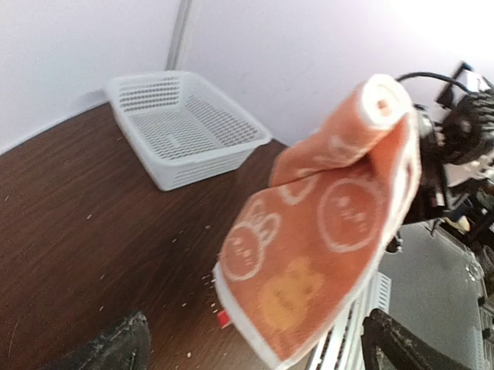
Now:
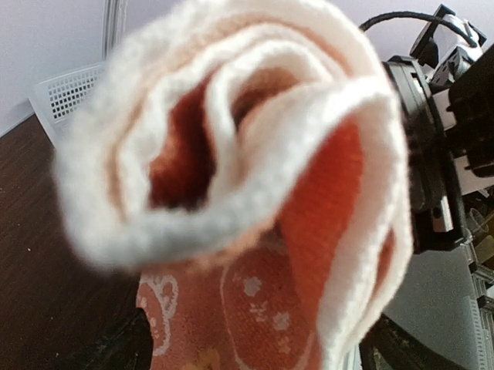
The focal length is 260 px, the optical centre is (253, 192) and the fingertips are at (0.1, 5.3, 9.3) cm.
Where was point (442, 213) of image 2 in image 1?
[436, 195]
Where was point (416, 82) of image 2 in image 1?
[426, 119]
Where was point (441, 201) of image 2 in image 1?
[436, 188]
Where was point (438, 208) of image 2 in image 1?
[433, 191]
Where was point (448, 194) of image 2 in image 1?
[440, 184]
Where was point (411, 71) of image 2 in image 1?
[424, 113]
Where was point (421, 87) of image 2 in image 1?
[430, 122]
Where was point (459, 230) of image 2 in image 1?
[446, 205]
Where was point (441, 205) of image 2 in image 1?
[435, 190]
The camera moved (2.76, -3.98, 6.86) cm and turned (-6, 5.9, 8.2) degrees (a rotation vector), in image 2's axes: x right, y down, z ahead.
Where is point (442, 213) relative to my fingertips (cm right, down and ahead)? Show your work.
Match in image 1: (436, 195)
Lens distortion: too large to triangulate
Estimated depth ≈ 9.9 cm
Right of the camera ≈ 8.8 cm
Down from the camera ≈ 0.9 cm
Offset = (right, down, depth) − fingertips = (8.8, 0.9, 9.9) − (0.1, 5.3, 9.3) = (8.7, -4.4, 0.6) cm
Between the fingers? no
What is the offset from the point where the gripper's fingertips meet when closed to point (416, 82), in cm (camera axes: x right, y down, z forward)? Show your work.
Match in image 1: (426, 119)
Lens distortion: too large to triangulate
Estimated depth ≈ 10.2 cm
Right of the camera ≈ 7.9 cm
Down from the camera ≈ -5.4 cm
Offset = (right, down, depth) − fingertips = (7.9, -5.4, 10.2) − (0.1, 5.3, 9.3) = (7.8, -10.7, 0.9) cm
Between the fingers? no
